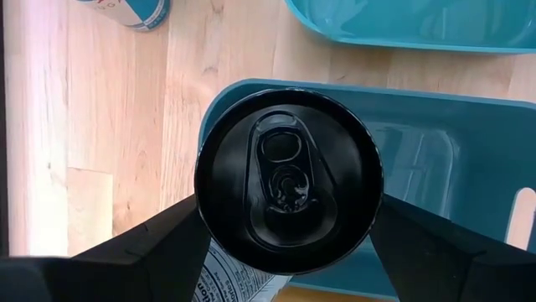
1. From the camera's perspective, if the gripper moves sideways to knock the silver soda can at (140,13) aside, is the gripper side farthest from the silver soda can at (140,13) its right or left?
Right.
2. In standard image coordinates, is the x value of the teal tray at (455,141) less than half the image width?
No.
